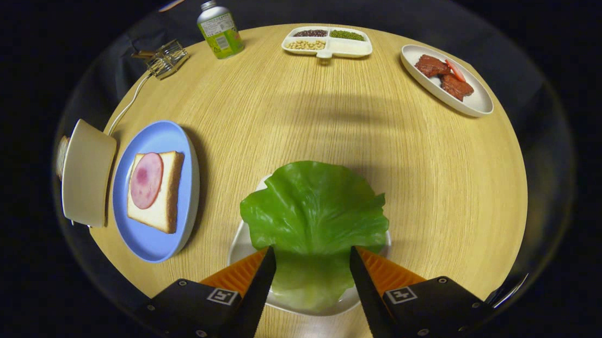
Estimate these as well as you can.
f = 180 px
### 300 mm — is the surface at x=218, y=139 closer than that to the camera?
yes

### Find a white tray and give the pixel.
x=239, y=251

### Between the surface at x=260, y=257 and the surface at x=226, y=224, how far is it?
71 mm

